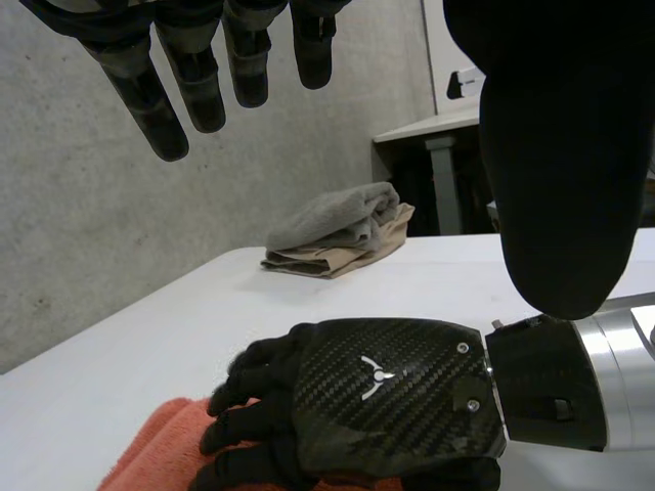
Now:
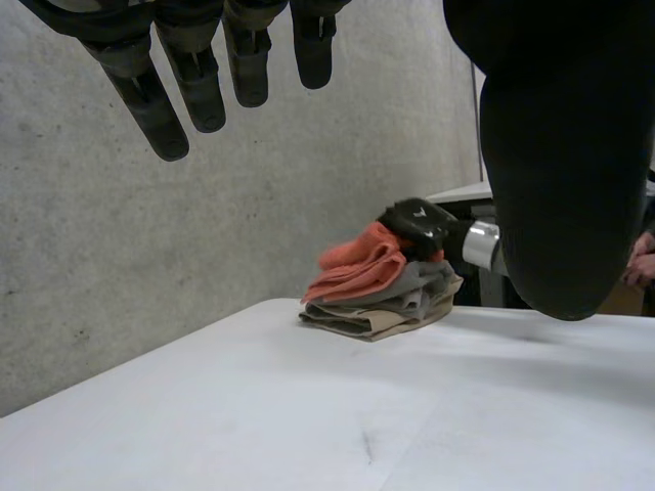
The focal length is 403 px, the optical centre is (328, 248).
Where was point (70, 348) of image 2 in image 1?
[31, 317]
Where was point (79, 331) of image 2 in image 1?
[38, 300]
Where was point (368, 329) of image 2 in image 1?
[327, 268]
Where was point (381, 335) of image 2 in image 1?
[339, 272]
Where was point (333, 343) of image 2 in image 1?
[295, 284]
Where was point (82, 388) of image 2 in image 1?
[51, 354]
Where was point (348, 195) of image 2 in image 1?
[301, 139]
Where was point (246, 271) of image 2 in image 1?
[204, 224]
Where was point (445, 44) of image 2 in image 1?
out of view
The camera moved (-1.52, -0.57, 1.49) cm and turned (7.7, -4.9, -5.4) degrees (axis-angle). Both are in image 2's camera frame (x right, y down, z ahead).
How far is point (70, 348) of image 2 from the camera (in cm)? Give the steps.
In image 1: (31, 317)
Lens distortion: small
Corrected for the turn = (31, 317) rotated by (-7.7, 4.9, 5.4) degrees = (67, 342)
Parallax in y = 342 - 348 = -6 px, too small to triangulate
Depth by eye ~ 63.3 cm
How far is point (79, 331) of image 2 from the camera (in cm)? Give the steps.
In image 1: (38, 300)
Lens distortion: small
Corrected for the turn = (38, 300) rotated by (-7.7, 4.9, 5.4) degrees = (76, 326)
Parallax in y = 326 - 331 = -5 px, too small to triangulate
Depth by eye ~ 64.5 cm
